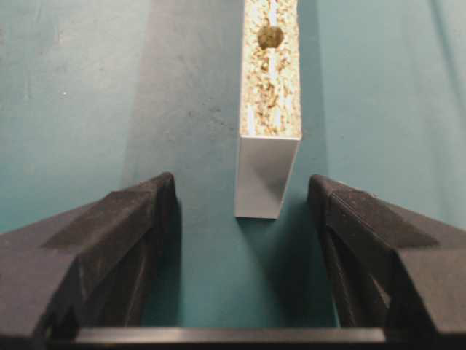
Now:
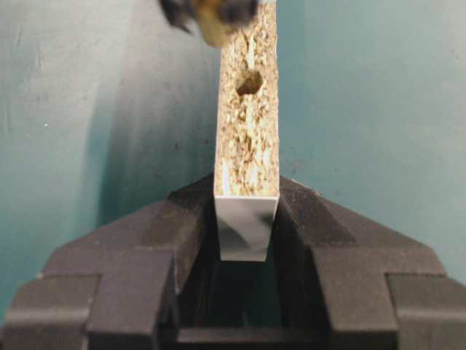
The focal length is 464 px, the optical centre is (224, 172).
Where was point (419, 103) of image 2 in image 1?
[422, 77]
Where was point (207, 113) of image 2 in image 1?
[219, 84]
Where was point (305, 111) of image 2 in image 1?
[312, 83]
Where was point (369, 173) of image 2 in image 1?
[374, 140]
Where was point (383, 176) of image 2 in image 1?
[387, 144]
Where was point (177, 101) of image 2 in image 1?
[190, 73]
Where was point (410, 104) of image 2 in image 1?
[413, 78]
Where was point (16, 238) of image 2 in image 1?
[36, 197]
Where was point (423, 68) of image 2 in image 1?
[426, 45]
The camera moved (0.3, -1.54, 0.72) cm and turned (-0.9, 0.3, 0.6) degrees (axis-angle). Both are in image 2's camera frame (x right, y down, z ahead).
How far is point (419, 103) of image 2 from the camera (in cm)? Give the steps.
In image 1: (422, 77)
Lens distortion: small
Without the rotation = (422, 77) rotated by (0.9, -0.3, -0.6) degrees = (419, 68)
Parallax in y = 68 − 103 = -35 px
Pixels from centre = 68 − 172 = -104 px
Depth = (focal length × move down − pixels from centre × move ahead) ÷ parallax = (464 × (-1.54) − (-104) × 0.72) ÷ (-35) = (-714.56 − (-74.88)) ÷ (-35) = -639.68 ÷ (-35) = 18.3 cm
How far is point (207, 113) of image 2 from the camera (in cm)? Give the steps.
In image 1: (219, 84)
Lens distortion: small
Without the rotation = (219, 84) rotated by (0.9, -0.3, -0.6) degrees = (216, 76)
Parallax in y = 76 − 113 = -37 px
Pixels from centre = 76 − 172 = -96 px
Depth = (focal length × move down − pixels from centre × move ahead) ÷ parallax = (464 × (-1.54) − (-96) × 0.72) ÷ (-37) = (-714.56 − (-69.12)) ÷ (-37) = -645.44 ÷ (-37) = 17.4 cm
